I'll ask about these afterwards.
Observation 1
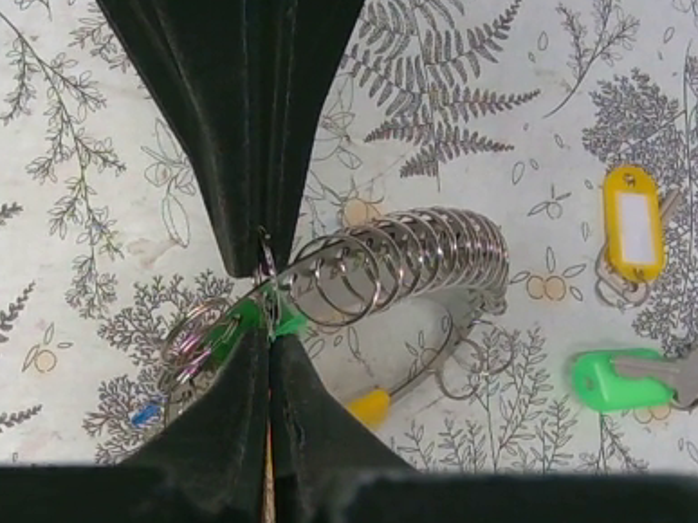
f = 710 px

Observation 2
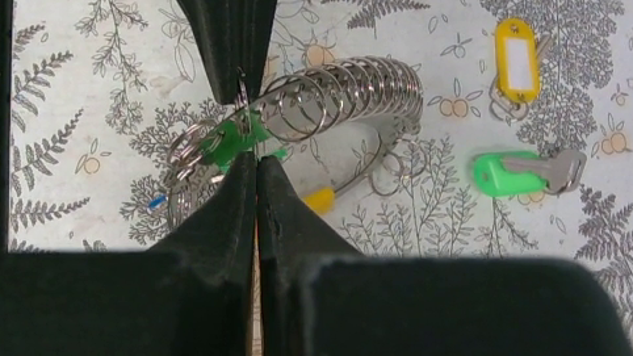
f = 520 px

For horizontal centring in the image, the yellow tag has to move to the left.
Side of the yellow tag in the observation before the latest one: right.
